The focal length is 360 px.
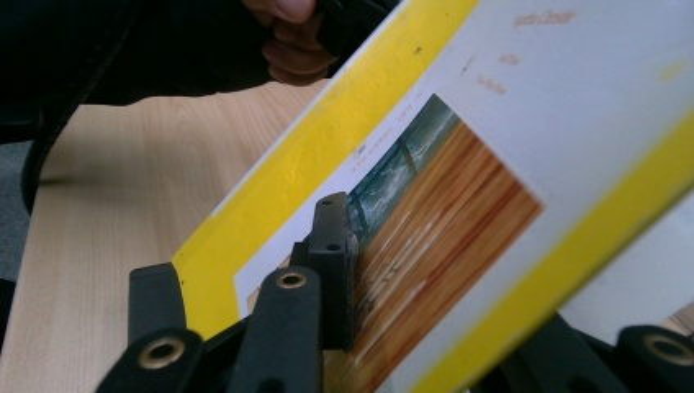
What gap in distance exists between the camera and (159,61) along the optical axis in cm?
24.9

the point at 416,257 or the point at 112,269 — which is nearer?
the point at 416,257

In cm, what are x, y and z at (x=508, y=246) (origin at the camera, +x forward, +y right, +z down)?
(6.0, 2.7, 0.8)

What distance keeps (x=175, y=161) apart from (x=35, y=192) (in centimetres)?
11.4

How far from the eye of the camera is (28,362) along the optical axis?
195 mm

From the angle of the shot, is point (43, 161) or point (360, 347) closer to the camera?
point (360, 347)

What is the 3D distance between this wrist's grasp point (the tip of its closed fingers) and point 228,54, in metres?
0.175

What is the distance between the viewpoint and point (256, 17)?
0.667 ft

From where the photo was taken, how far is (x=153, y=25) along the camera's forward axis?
0.775ft

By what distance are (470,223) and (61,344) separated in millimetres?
246

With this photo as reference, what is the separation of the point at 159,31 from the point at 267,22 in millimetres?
87

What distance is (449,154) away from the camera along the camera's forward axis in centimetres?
8.3

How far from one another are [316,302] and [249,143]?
36.8cm

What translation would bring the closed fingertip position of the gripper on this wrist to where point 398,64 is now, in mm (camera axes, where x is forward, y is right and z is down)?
(9, 9, -51)

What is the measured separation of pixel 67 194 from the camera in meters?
0.299

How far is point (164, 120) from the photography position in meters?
0.418

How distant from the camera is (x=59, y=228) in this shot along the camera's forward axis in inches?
10.64

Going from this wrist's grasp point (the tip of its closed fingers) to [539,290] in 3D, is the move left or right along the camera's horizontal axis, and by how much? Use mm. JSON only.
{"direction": "right", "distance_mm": 20}

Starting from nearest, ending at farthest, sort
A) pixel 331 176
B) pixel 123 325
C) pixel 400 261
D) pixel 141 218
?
pixel 400 261, pixel 331 176, pixel 123 325, pixel 141 218

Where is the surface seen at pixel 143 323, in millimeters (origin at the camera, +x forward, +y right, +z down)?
(181, -104, 65)

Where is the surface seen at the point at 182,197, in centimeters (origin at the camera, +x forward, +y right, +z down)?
(31.9, -14.7, 0.1)

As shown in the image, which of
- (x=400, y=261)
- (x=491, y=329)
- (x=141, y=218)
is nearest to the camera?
(x=491, y=329)

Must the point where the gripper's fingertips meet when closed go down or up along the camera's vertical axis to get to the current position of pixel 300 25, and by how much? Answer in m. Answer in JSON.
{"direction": "up", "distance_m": 0.101}

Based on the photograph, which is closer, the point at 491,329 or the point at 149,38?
the point at 491,329

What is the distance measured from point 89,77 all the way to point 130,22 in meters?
0.055

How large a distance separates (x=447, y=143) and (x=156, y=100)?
46.8 centimetres

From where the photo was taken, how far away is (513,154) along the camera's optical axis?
6.8 cm
